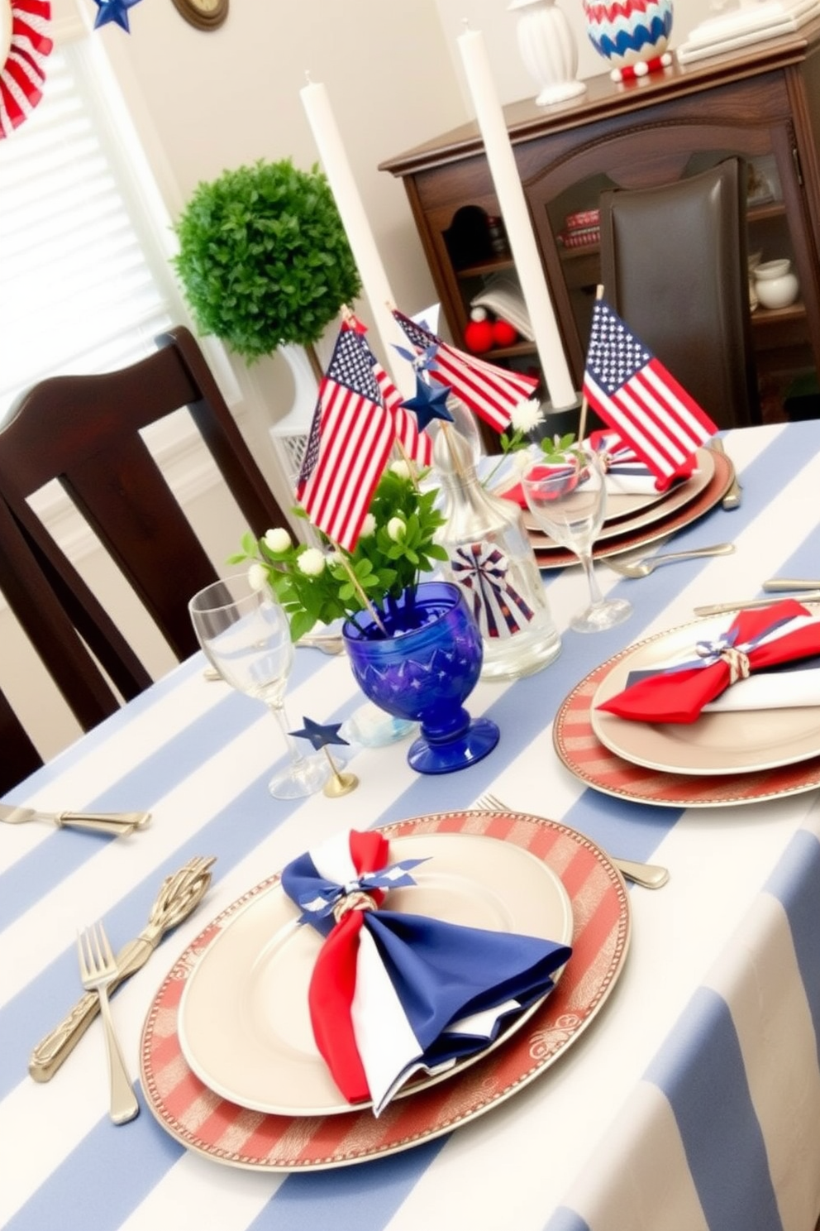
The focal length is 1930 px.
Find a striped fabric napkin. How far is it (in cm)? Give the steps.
Pixel: (402, 973)
Edges: (287, 867), (483, 1046)
Span in the image = √((483 − 287)² + (1046 − 867)²) = 265 px
Actual span ≈ 16.2 cm
Depth = focal length × actual span ÷ span in the image = 1930 × 16.2 ÷ 265 = 118.0 cm
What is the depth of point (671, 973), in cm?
117.7
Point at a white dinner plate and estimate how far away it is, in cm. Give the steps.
Pixel: (282, 959)
Edges: (186, 1059), (544, 863)
Span in the image = √((544 − 186)² + (1059 − 863)²) = 408 px
Actual span ≈ 26.7 cm
Depth = focal length × actual span ÷ span in the image = 1930 × 26.7 ÷ 408 = 126.3 cm
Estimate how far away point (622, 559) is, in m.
1.766
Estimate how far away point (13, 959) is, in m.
1.457
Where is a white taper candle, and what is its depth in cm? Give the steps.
Pixel: (517, 218)
Edges: (469, 30), (565, 406)
Span in the image = √((565 − 469)² + (406 − 30)²) = 388 px
Actual span ≈ 32.9 cm
Depth = focal length × actual span ÷ span in the image = 1930 × 32.9 ÷ 388 = 163.7 cm
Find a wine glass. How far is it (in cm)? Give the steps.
Pixel: (255, 663)
Edges: (220, 582), (312, 794)
Span in the image = √((312 − 220)² + (794 − 582)²) = 231 px
Actual span ≈ 18.2 cm
Depth = focal length × actual span ÷ span in the image = 1930 × 18.2 ÷ 231 = 152.1 cm
